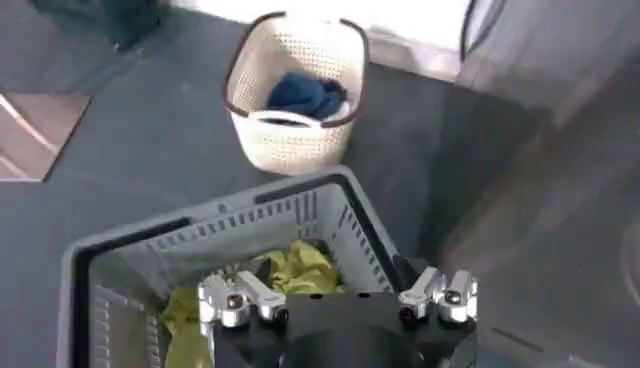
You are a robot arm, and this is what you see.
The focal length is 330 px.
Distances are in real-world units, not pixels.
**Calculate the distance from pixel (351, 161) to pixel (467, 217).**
Around 457 millimetres

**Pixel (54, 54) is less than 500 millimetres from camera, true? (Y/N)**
N

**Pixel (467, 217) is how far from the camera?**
Around 450 millimetres

